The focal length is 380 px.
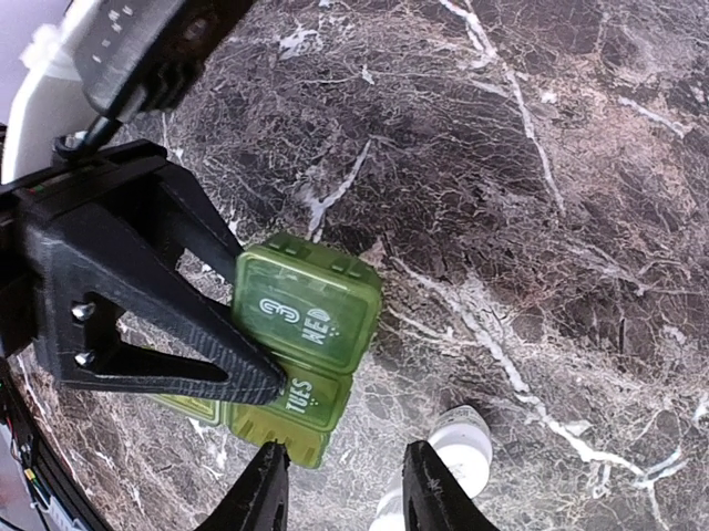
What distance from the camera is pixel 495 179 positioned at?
0.173 m

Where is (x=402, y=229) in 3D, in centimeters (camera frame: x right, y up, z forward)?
(2.9, 1.9, 18.8)

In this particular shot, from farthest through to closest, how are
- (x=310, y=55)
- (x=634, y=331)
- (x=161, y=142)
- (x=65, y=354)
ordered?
(x=161, y=142), (x=310, y=55), (x=634, y=331), (x=65, y=354)

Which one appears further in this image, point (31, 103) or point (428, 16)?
point (428, 16)

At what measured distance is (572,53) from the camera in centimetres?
15.9

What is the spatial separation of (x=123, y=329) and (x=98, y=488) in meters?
0.183

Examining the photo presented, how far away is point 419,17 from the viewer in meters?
0.190

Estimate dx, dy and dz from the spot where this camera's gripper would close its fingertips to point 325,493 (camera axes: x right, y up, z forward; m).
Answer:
(-0.011, -0.081, 0.101)

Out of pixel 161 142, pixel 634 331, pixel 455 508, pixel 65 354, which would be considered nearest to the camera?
pixel 455 508

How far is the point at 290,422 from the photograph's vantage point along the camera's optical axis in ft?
0.400

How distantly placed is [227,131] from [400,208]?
5.04 inches

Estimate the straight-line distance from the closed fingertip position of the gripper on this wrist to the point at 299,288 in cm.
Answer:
4.8

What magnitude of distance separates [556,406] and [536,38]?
0.639ft

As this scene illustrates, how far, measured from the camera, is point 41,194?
84 millimetres

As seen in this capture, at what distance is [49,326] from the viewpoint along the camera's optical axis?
91 millimetres

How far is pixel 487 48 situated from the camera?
17.5cm

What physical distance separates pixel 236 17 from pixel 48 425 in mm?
446

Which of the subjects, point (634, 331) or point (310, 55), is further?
point (310, 55)

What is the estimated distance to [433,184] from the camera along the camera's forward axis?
18.4 centimetres

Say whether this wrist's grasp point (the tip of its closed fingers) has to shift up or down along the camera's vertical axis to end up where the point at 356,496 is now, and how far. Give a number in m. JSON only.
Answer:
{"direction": "down", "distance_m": 0.078}

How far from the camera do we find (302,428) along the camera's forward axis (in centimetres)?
12.2

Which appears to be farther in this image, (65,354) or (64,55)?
(65,354)

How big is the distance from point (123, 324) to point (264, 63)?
0.716ft

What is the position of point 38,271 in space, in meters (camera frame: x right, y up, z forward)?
(-0.086, -0.001, 0.083)

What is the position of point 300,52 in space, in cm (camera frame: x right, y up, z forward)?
(-2.8, 13.7, 21.6)

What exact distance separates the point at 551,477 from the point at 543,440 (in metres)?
0.022

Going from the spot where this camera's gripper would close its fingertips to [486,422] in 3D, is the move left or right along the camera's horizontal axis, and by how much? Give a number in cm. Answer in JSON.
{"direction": "right", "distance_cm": 7.0}
